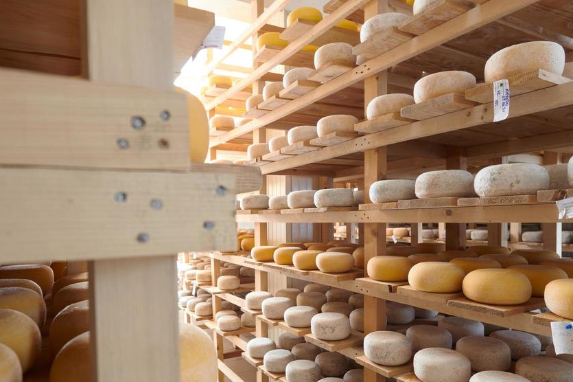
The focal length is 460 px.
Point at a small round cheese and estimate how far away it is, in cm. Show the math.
Location: (511, 179)
Edge pixels: (475, 182), (547, 177)
Size in the image = sqrt((547 - 475)^2 + (182 - 177)^2) = 72 px
Actual size ≈ 20.6 cm
Distance from the camera = focal length * actual size / size in the image = 460 * 20.6 / 72 = 131.6 cm
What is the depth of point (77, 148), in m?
0.518
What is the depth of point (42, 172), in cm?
50.7
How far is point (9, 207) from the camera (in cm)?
49.9
